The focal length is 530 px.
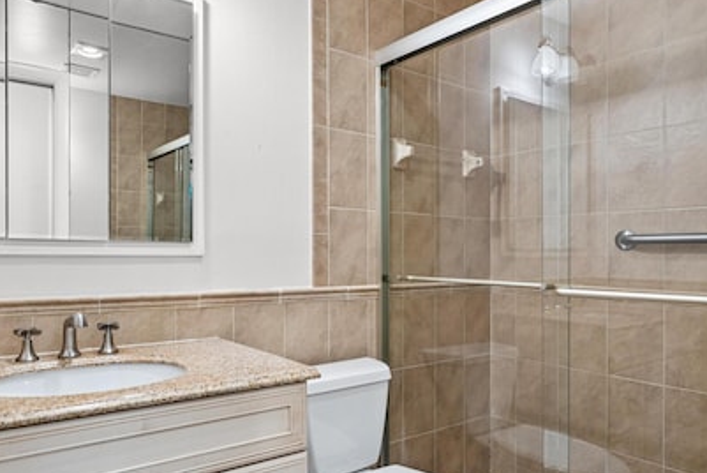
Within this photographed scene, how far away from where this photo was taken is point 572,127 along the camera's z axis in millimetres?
1876

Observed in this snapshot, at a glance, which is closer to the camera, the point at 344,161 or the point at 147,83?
the point at 147,83

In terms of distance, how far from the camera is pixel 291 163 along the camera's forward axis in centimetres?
191

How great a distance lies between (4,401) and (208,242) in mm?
828

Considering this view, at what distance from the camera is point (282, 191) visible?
6.19 feet

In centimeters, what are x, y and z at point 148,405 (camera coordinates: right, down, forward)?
(-41, 34, 103)

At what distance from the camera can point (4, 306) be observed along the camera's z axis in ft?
4.33

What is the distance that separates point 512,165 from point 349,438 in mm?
1106

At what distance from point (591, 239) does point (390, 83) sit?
0.96 m

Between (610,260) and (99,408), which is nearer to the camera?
(99,408)

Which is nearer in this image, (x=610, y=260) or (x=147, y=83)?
(x=147, y=83)

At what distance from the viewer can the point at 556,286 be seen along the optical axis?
6.16ft

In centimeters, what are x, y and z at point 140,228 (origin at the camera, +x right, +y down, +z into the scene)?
(-65, -2, 156)

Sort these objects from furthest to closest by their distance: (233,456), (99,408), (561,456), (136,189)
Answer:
(561,456) > (136,189) > (233,456) > (99,408)

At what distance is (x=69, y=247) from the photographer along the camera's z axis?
1433 millimetres

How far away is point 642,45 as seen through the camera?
1831 mm

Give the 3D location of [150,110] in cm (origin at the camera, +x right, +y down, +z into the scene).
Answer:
(-63, -39, 160)

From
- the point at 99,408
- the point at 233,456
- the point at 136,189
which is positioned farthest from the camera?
the point at 136,189

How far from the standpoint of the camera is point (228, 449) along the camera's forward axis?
116 centimetres

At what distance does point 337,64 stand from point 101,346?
1323mm

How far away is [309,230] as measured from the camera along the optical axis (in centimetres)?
196

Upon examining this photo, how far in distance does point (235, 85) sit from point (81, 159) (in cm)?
57

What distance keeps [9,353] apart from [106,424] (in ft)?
1.79
